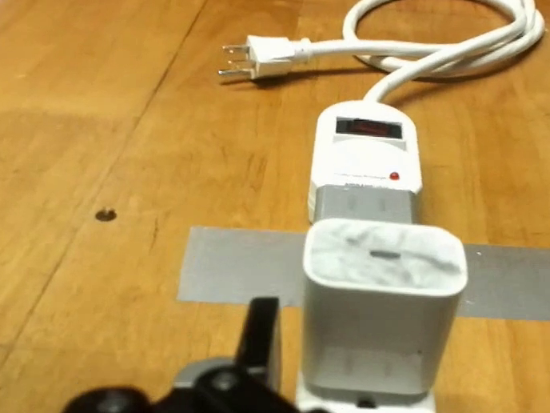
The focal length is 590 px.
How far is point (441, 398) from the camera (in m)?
0.219
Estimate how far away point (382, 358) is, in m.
0.179
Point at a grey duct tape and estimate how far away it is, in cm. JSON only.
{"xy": [529, 282], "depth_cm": 27.0}
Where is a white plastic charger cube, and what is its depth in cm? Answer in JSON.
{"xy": [408, 270], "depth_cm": 16.7}
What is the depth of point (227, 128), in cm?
35.0
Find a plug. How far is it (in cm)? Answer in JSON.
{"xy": [263, 58], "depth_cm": 36.9}
